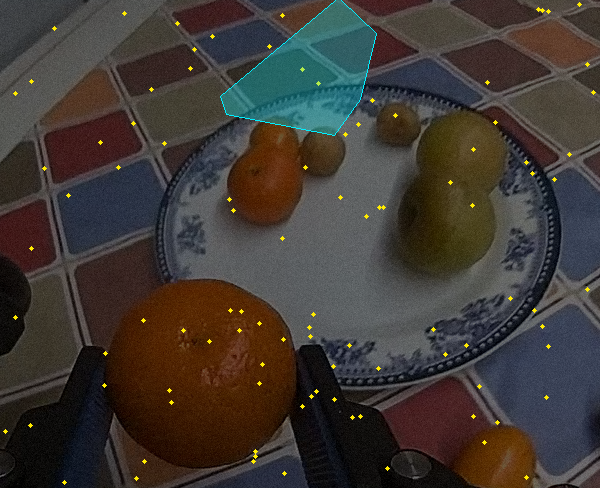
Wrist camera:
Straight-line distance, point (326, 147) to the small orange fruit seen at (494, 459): 19.2 cm.
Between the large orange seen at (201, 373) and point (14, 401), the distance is 18.8 cm.
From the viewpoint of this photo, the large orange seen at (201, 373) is 10.2 cm away.
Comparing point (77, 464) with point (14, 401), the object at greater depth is point (14, 401).
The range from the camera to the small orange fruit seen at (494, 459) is 18.0 cm.
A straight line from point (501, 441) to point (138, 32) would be 47.6 cm long.
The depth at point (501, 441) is 18.4 cm.
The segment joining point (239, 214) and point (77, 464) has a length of 22.8 cm.
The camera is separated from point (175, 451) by 10.4 cm.
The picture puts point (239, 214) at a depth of 30.4 cm.
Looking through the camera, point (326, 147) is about 30.9 cm away.
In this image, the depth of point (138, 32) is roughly 49.4 cm.
